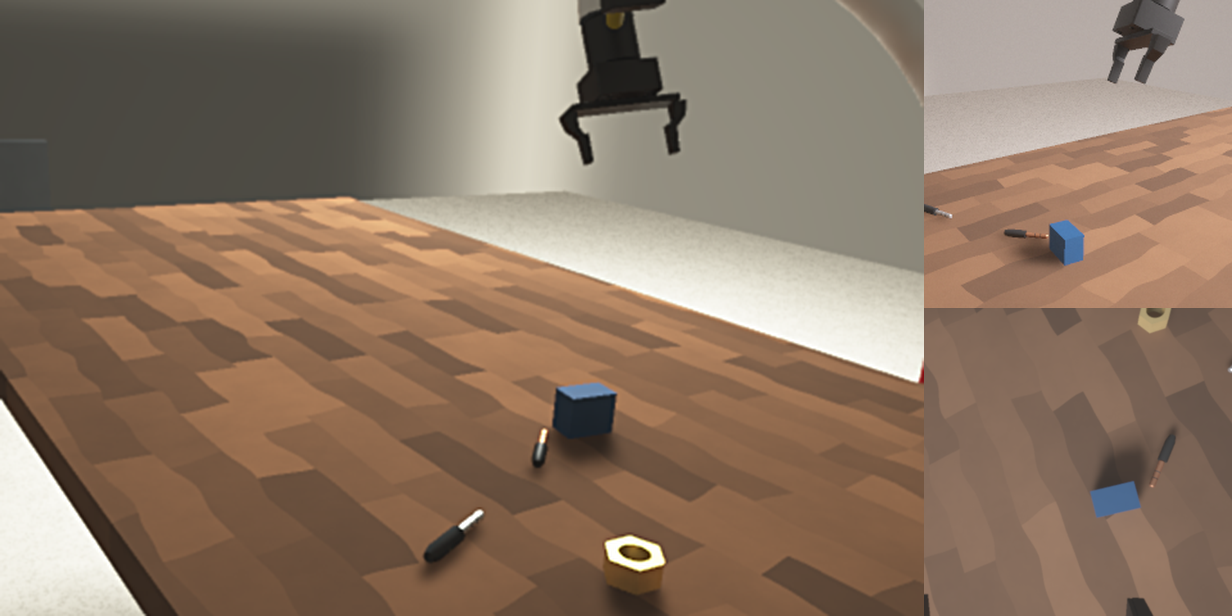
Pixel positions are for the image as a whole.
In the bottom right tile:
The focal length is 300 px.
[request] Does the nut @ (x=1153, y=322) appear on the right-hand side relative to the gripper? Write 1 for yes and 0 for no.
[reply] 1
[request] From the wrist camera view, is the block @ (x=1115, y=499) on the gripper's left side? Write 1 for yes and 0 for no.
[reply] 0
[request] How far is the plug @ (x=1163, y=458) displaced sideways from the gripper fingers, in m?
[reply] 0.121 m to the right
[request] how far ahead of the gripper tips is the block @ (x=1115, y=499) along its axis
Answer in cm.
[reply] 18.4 cm
